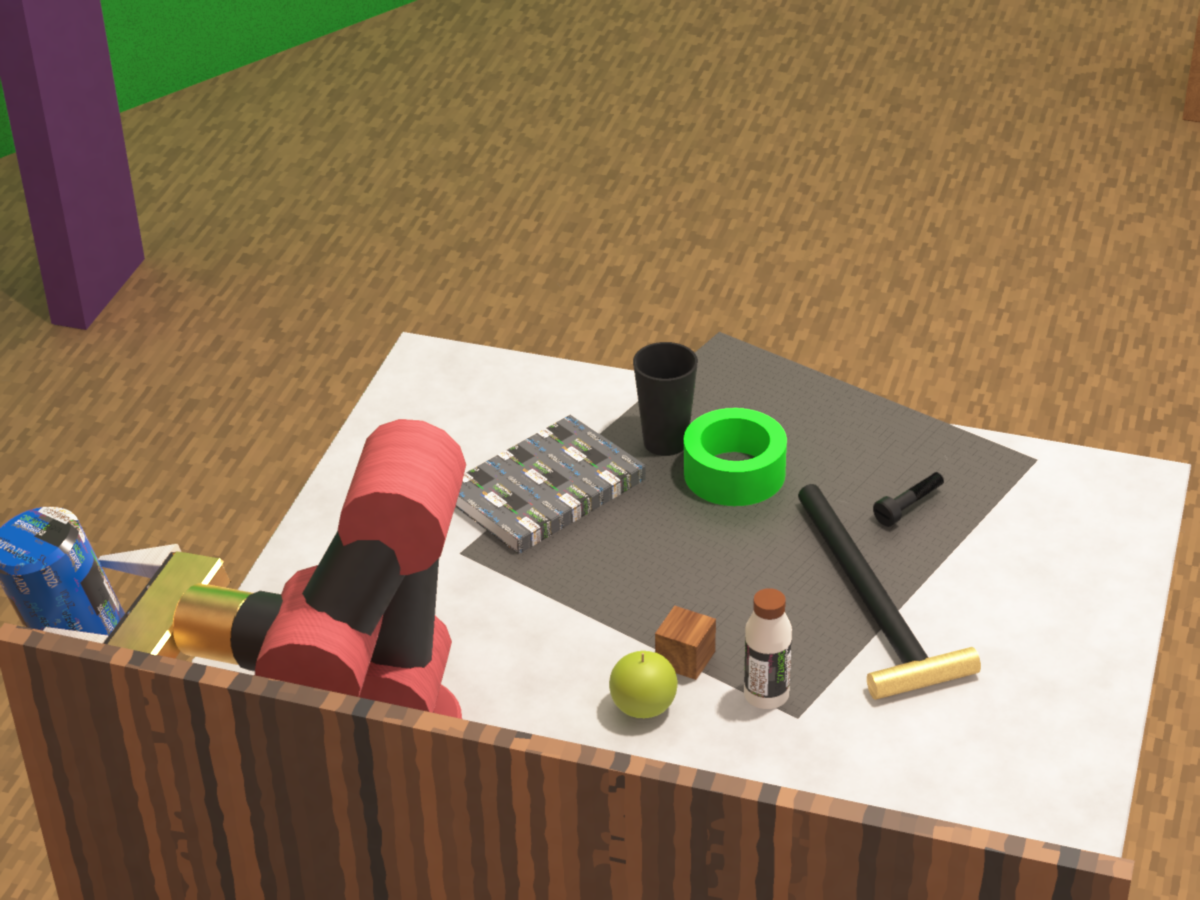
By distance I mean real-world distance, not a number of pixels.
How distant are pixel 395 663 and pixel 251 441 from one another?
6.282ft

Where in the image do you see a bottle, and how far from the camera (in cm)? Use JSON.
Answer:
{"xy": [767, 651], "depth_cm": 220.3}

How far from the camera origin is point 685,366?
100.02 inches

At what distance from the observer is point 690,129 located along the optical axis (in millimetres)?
4749

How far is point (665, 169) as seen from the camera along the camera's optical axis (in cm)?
463.0

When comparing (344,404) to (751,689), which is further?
(344,404)

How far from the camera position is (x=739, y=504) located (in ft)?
8.170

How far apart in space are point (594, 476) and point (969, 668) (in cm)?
47.5

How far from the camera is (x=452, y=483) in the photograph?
2021mm

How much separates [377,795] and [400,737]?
0.262ft

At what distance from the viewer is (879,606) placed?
232.8cm

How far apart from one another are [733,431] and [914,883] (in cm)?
84.6

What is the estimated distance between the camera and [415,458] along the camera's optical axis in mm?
2002

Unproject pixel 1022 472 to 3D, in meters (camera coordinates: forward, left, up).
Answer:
(2.526, -0.460, -0.025)

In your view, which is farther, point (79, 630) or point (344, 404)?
point (344, 404)

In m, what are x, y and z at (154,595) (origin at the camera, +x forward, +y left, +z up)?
(2.117, 0.407, -0.133)

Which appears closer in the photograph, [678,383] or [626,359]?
[678,383]

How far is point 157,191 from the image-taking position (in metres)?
4.606
